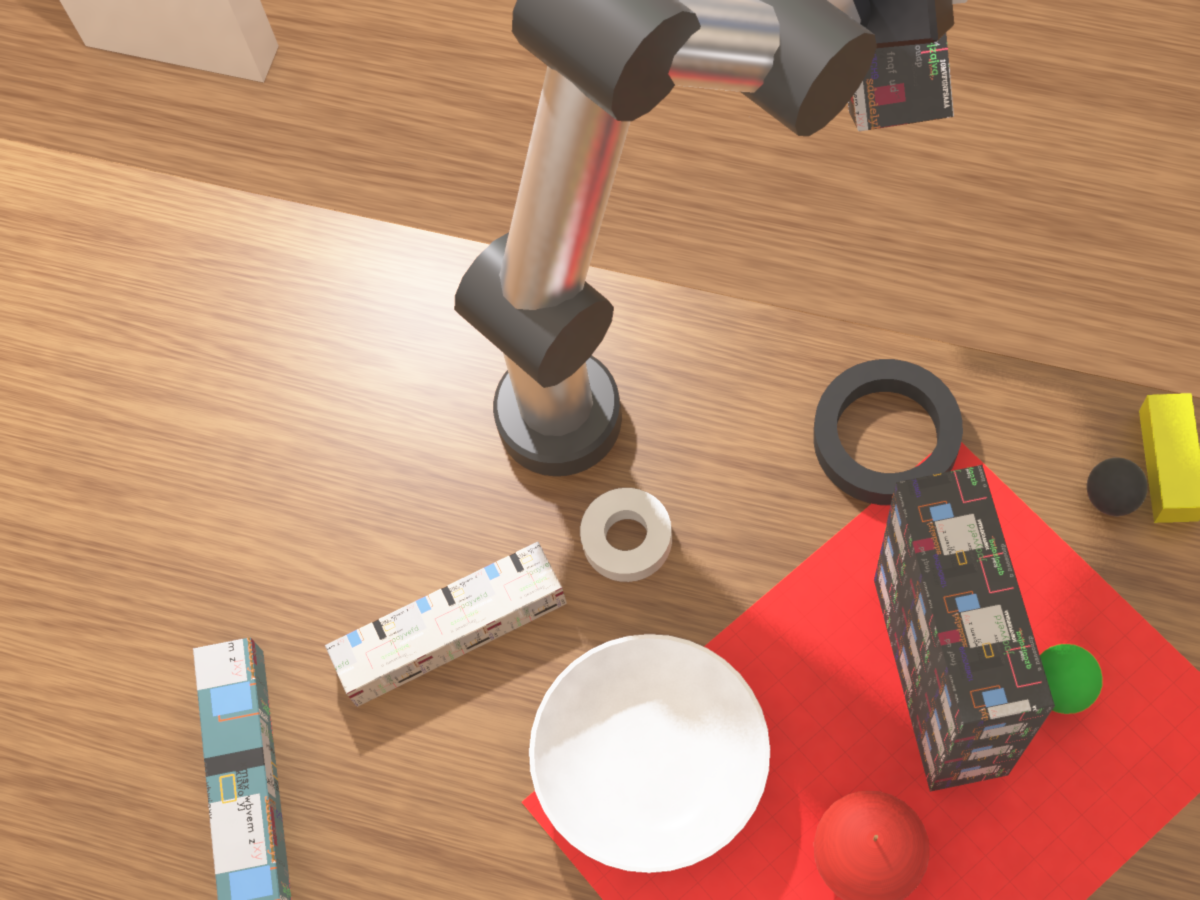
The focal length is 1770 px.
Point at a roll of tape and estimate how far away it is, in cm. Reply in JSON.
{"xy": [614, 512], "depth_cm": 131.1}
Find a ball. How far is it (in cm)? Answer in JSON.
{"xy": [1072, 677], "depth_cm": 121.0}
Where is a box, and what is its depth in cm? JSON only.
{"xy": [446, 624], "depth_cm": 126.8}
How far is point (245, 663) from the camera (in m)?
1.27
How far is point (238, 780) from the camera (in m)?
1.24
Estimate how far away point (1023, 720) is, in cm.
107.4
